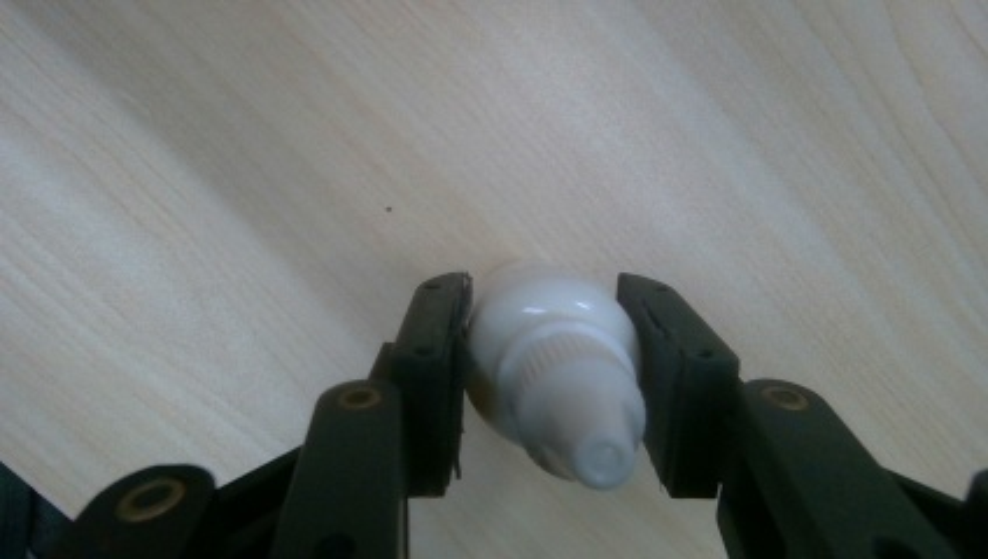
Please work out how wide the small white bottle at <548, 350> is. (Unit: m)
approximately 0.027 metres
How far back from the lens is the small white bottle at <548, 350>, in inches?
approximately 3.0 inches
